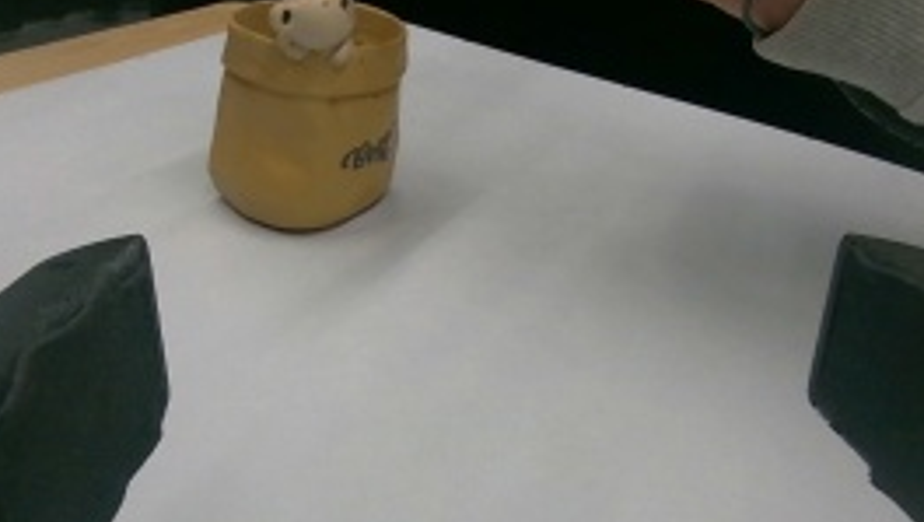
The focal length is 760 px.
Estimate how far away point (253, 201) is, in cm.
31.7
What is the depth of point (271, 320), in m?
0.28
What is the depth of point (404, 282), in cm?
30.8
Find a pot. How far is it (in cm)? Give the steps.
Pixel: (309, 120)
Edges: (217, 108), (395, 123)
Span in the image = sqrt((395 - 217)^2 + (123 - 108)^2) = 179 px
Physical span ≈ 7.3 cm
Distance = focal length * physical span / span in the image = 760 * 7.3 / 179 = 31.0 cm
